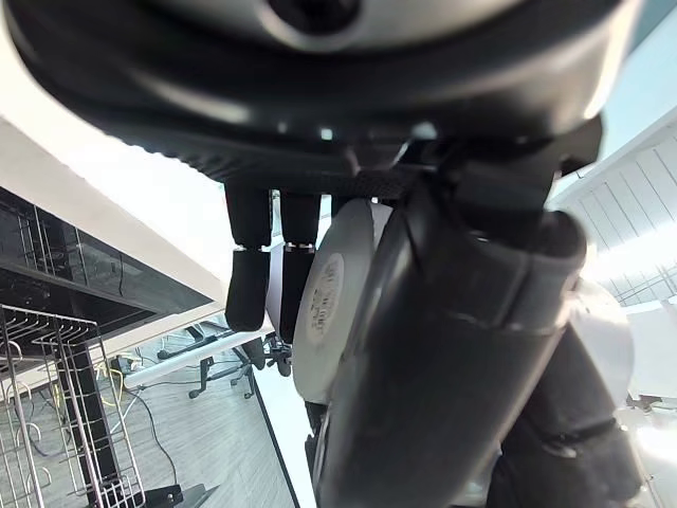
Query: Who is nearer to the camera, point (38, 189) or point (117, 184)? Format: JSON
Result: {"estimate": "point (38, 189)"}
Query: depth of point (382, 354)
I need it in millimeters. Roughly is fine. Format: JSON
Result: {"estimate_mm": 65}
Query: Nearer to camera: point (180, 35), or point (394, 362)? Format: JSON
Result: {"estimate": "point (180, 35)"}
